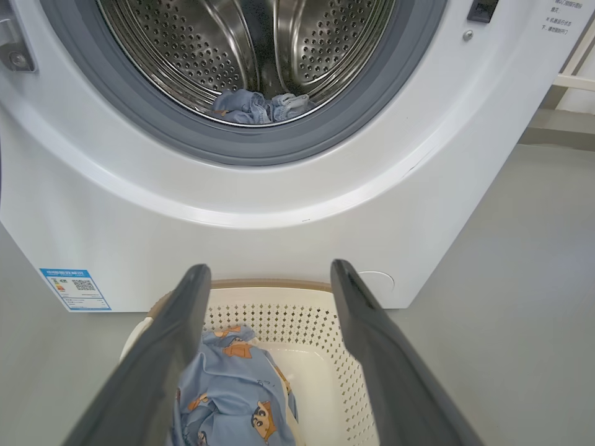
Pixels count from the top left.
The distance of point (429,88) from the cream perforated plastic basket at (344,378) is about 0.386m.
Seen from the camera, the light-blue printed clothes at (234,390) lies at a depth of 0.362m.
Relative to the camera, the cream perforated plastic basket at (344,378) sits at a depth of 0.443m.
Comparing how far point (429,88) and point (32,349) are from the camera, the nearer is point (429,88).
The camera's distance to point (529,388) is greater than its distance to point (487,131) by 0.174m.
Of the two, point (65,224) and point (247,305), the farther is point (247,305).
